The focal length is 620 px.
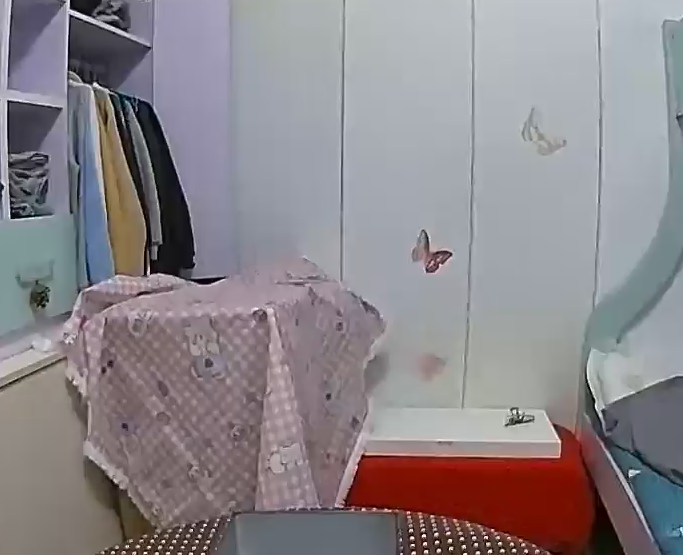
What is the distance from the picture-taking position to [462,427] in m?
1.756

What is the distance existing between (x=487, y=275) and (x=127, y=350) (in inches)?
43.41

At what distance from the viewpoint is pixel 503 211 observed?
1.857 m

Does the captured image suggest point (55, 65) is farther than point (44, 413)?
Yes

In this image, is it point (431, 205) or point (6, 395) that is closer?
point (6, 395)

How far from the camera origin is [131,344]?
1295 millimetres

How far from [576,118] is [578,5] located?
386 mm

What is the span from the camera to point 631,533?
3.892 feet

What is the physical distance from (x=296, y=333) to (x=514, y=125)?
990 mm

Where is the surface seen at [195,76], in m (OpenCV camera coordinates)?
(-0.458, -0.655, 1.873)

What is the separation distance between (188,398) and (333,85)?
43.50 inches

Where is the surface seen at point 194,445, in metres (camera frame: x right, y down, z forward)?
(-0.320, 0.355, 1.276)

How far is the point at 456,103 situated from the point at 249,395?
44.28 inches

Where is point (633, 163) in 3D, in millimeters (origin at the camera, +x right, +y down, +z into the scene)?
(897, -389, 1765)

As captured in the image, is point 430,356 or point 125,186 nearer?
point 125,186

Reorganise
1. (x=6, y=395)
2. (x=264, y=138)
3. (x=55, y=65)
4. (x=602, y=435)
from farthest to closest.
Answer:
1. (x=264, y=138)
2. (x=602, y=435)
3. (x=55, y=65)
4. (x=6, y=395)

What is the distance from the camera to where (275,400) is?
1206 millimetres

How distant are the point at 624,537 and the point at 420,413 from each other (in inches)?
31.30

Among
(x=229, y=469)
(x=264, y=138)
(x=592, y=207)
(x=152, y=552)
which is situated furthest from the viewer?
(x=264, y=138)

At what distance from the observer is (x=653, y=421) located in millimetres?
1406

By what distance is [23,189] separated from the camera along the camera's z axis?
133.3 cm

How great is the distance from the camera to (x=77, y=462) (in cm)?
124.3

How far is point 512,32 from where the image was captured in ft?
5.873
